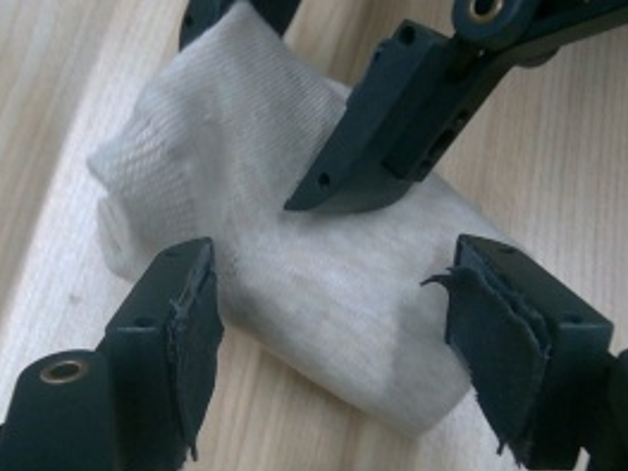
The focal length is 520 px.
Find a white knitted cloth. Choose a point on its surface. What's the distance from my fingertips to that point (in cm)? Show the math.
Where the fingertips would meet: pixel (321, 264), depth ~ 10.8 cm
White knitted cloth: pixel (201, 166), depth ~ 9.0 cm
Forward = object depth - fingertip depth = 9.0 - 10.8 = -1.8 cm
Right of the fingertips ~ -2.2 cm
Down from the fingertips ~ -1.6 cm
Straight-line distance = sqrt(forward**2 + right**2 + down**2) = sqrt((-1.8)**2 + (-2.2)**2 + (-1.6)**2) = 3.3 cm
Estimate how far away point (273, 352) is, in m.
0.106
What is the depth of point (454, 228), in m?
0.107
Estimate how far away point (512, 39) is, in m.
0.081
